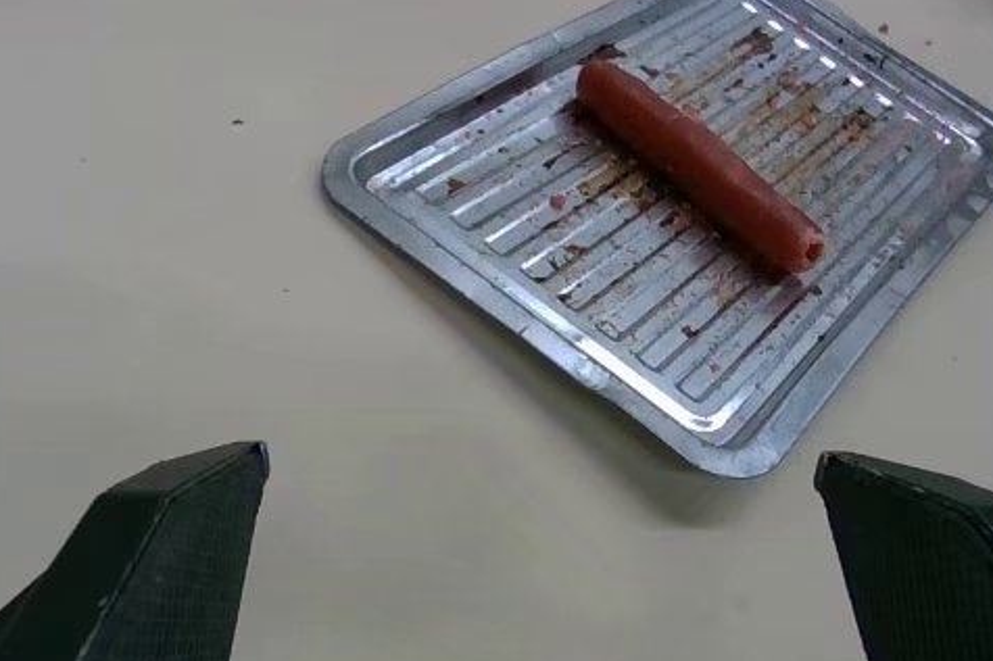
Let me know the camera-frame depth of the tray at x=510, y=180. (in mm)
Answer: roughly 242 mm
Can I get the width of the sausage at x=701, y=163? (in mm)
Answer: roughly 19 mm
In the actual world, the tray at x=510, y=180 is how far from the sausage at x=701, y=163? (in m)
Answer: roughly 0.057 m
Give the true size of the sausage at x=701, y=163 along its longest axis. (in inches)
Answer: roughly 3.8 in
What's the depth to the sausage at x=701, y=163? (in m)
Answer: roughly 0.243 m
